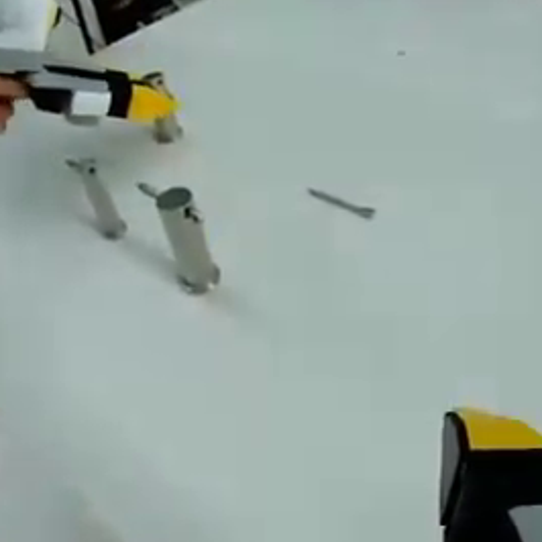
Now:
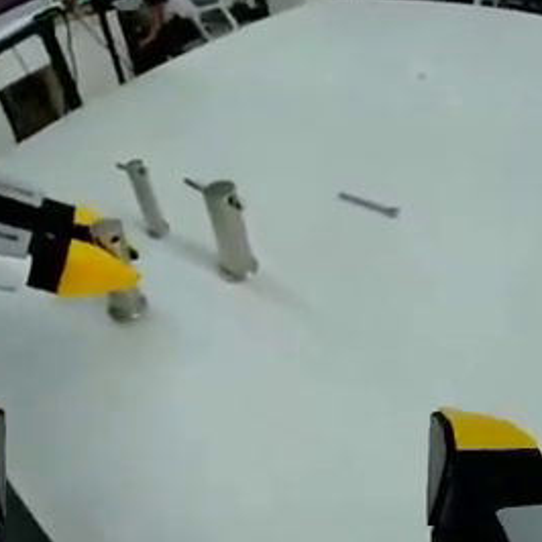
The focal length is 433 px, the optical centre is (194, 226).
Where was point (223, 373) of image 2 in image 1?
[181, 397]
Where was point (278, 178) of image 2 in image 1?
[243, 170]
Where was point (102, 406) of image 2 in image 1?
[59, 429]
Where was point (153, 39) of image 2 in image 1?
[126, 4]
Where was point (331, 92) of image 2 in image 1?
[302, 71]
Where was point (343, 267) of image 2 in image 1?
[310, 277]
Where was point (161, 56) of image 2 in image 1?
[132, 23]
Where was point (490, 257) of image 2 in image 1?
[469, 268]
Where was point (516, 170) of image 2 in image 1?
[500, 166]
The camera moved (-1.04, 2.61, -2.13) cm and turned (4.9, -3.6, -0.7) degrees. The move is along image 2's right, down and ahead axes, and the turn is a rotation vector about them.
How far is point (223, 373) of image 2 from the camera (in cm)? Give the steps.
Same point in image 1: (181, 397)
Lens distortion: too large to triangulate
Depth ≈ 22.3 cm
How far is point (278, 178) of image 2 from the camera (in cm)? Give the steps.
Same point in image 1: (243, 170)
Lens distortion: small
Without the rotation = (243, 170) rotated by (-4.9, 3.6, 0.7) degrees = (271, 208)
Shift in y = 208 - 178 = 30 px
Pixels from centre = 208 - 226 = -18 px
Depth = (focal length · move down - pixels from centre · move ahead) / shift = (433 · 2.61 - (-18) · (-2.13)) / 30 = (1130.13 - 38.34) / 30 = 1091.79 / 30 = 36.4 cm
